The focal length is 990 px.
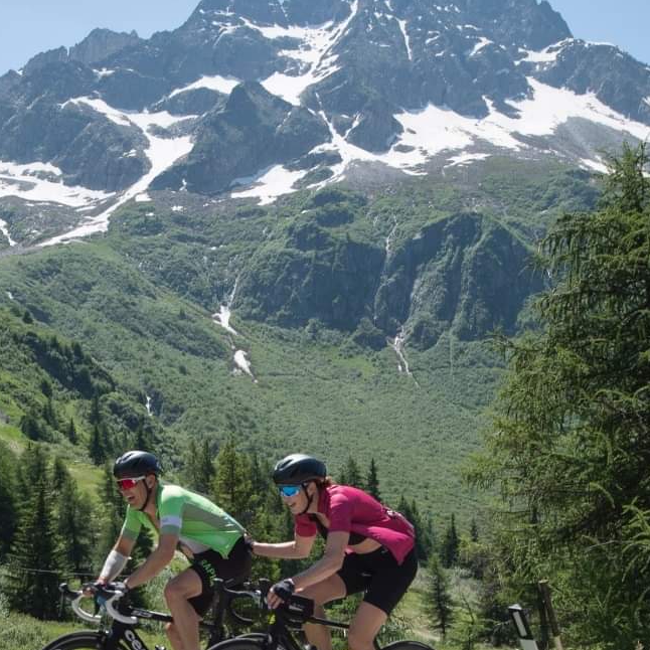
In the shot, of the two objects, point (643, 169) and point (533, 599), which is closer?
point (643, 169)

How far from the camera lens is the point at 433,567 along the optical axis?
7734 centimetres

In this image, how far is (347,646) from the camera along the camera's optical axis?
701 centimetres

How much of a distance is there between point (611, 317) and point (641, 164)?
10.3 feet

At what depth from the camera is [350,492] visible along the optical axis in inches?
279

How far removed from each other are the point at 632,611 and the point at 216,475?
37.9 meters

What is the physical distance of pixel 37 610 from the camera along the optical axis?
7370 cm

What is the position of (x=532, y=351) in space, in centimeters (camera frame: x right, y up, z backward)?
(385, -51, -1855)

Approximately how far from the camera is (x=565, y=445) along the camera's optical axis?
694 inches

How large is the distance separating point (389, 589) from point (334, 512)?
2.51ft

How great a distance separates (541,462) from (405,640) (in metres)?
10.4

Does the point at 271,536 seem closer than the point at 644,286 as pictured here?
No

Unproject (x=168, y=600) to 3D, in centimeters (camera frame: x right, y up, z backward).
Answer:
(-119, -209, -737)

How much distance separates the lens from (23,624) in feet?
223

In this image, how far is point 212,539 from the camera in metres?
7.56

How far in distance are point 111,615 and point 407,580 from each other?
216 centimetres

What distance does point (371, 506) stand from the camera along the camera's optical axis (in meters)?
7.12

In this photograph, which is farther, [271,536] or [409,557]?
[271,536]

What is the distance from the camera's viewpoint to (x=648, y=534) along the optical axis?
15598 millimetres

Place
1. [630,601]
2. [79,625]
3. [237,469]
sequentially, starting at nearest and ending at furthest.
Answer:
[630,601] < [237,469] < [79,625]

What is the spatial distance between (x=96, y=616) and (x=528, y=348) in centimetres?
1290

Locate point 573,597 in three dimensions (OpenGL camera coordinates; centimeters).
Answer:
(427, -468, -1685)

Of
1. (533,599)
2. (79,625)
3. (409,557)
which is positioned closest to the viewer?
(409,557)
